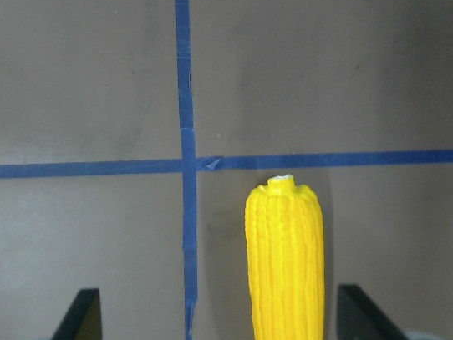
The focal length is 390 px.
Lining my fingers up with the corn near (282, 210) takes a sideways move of 4.7 centimetres right.
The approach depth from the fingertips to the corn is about 8.4 centimetres.
